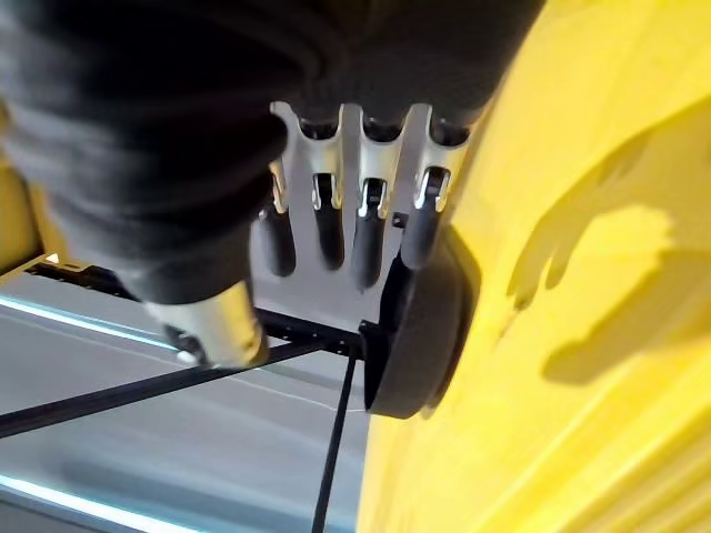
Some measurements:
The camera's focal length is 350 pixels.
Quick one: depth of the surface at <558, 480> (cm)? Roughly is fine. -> 18
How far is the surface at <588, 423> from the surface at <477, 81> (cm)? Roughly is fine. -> 16
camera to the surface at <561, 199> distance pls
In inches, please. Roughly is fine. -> 7
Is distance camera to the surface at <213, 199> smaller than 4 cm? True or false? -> false
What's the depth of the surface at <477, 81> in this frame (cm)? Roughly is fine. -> 8
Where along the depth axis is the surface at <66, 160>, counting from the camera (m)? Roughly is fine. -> 0.06
